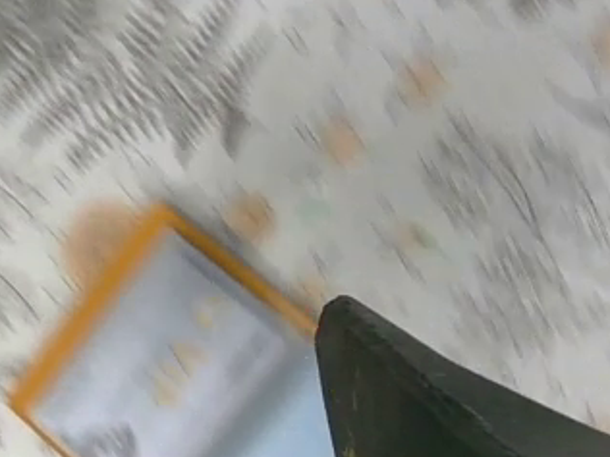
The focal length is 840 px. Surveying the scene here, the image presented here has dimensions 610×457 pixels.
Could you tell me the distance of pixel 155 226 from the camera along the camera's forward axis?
0.315 m

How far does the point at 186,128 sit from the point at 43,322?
0.097 meters

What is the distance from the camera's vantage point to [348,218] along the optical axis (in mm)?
309

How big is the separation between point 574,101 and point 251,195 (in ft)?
0.373

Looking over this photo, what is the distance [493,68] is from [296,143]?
7.2 centimetres

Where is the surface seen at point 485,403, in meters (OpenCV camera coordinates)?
(0.019, 0.020, 0.099)

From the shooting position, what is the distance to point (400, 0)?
308mm

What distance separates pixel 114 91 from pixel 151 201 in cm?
4.6

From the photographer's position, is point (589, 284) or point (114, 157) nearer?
point (589, 284)

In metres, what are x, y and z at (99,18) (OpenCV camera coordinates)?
(-0.082, -0.084, 0.323)

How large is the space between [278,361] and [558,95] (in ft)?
0.431

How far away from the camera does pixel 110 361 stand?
309mm

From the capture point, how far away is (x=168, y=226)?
314 millimetres

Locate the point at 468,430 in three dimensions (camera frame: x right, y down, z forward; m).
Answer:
(0.016, 0.021, 0.090)

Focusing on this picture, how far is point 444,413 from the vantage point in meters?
0.095

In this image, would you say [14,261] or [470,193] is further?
[14,261]

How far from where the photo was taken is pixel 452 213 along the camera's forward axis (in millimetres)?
305

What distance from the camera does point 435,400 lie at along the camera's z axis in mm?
99

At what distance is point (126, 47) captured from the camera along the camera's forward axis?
1.053 feet

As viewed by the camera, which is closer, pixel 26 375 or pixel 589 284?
pixel 589 284

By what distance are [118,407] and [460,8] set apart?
0.190 m
